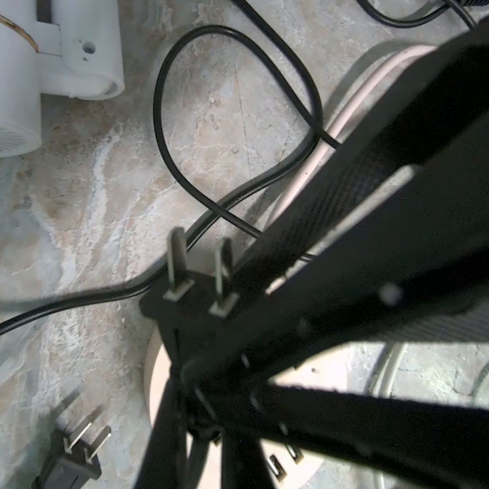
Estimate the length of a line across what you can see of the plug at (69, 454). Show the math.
Actual size ≈ 2.6 cm
Opposite edges: (51, 447), (100, 466)
Size in the image = √((100 - 51)² + (466 - 447)²) = 53 px
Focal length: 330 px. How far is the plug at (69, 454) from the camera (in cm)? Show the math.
Distance = focal length × actual size / size in the image = 330 × 2.6 / 53 = 16.2 cm
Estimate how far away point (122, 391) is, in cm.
18.1
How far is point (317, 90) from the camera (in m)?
0.225
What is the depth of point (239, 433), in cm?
6.9
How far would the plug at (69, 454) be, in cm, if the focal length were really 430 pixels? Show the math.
Distance = focal length × actual size / size in the image = 430 × 2.6 / 53 = 21.1 cm
